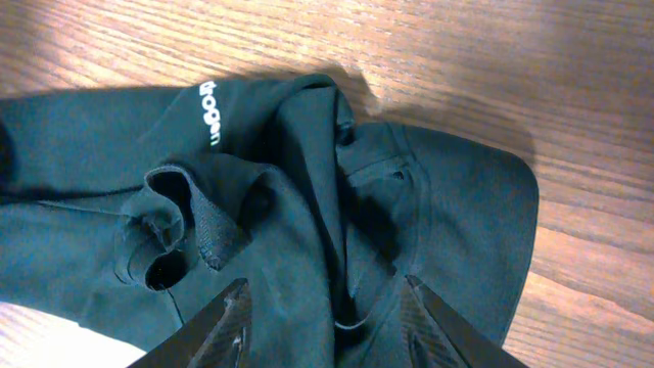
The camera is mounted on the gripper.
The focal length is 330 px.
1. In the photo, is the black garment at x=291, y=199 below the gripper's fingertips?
No
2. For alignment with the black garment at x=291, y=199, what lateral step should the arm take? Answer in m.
Left 0.017 m
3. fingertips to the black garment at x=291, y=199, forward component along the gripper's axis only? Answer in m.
Roughly 0.079 m
